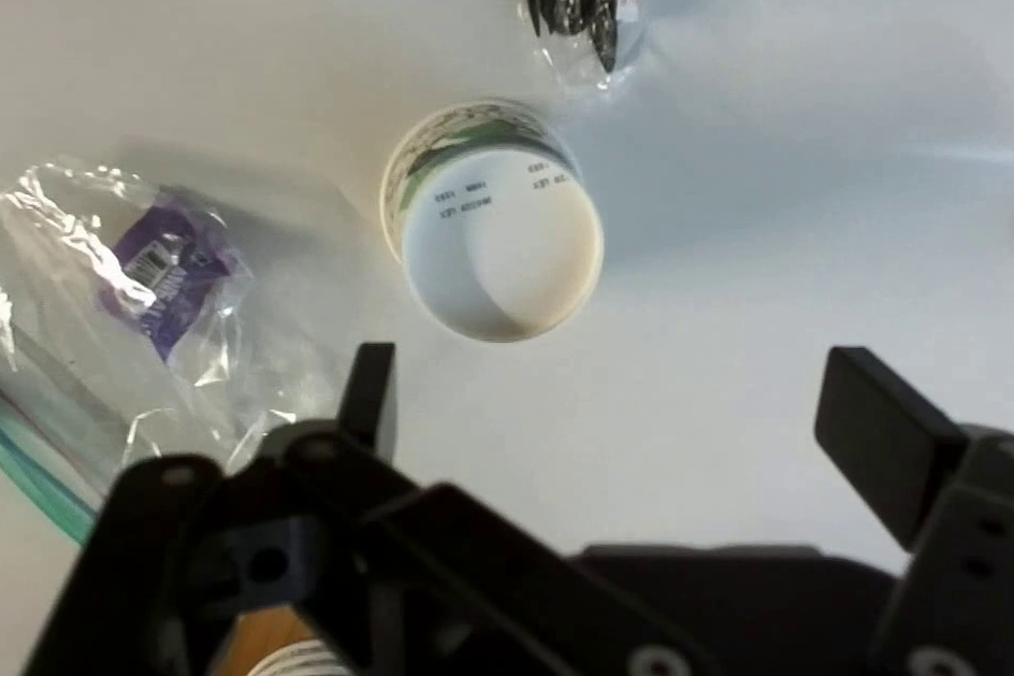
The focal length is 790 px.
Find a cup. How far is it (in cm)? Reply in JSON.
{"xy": [489, 210], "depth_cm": 24.1}
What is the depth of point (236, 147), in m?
0.34
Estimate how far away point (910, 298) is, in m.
0.37
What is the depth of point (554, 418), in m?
0.38
